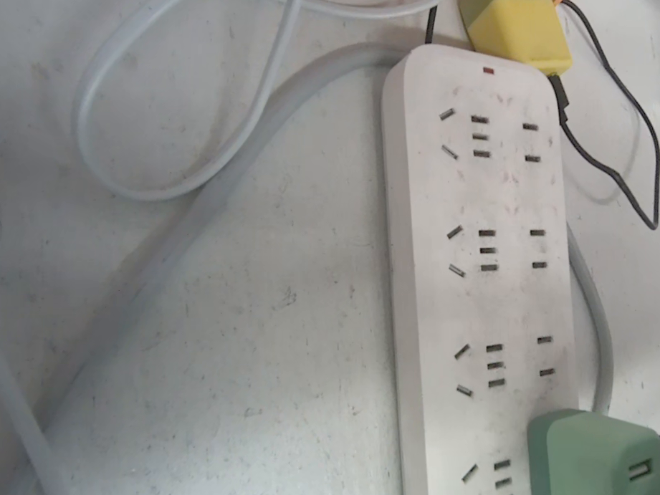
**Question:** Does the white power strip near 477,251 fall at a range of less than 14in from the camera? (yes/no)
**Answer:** yes

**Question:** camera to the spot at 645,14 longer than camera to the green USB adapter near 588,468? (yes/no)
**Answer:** yes

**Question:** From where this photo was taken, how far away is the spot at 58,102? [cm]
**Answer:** about 16.5cm

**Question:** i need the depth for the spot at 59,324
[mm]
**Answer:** about 162mm

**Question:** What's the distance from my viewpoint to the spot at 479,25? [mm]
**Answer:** about 218mm

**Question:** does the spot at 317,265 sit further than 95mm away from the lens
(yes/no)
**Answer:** yes

